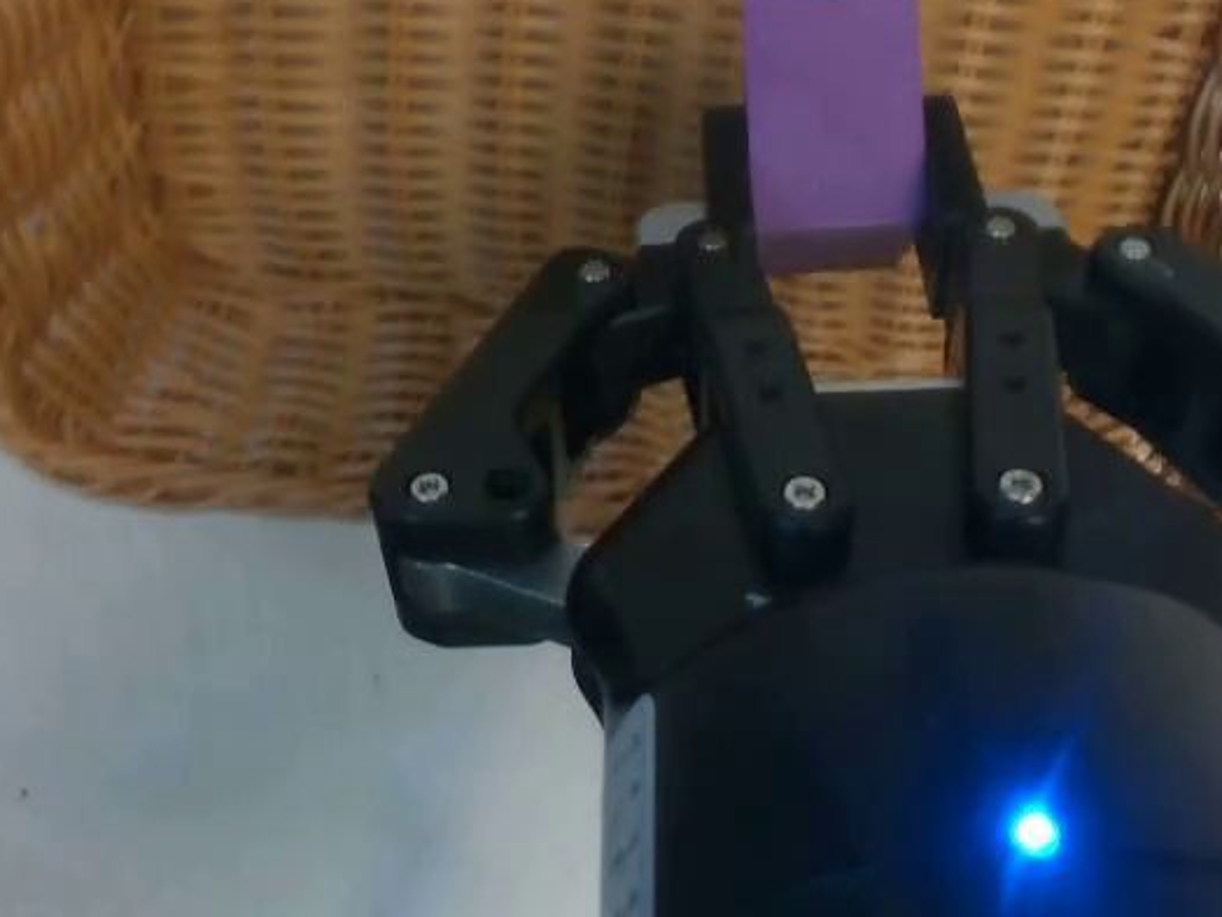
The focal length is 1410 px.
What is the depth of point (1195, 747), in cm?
10.6
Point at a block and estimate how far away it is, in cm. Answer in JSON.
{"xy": [833, 47], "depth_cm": 20.4}
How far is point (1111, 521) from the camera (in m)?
0.14
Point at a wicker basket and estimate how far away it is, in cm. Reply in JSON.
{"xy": [257, 78], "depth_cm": 31.7}
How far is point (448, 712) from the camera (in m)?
0.44
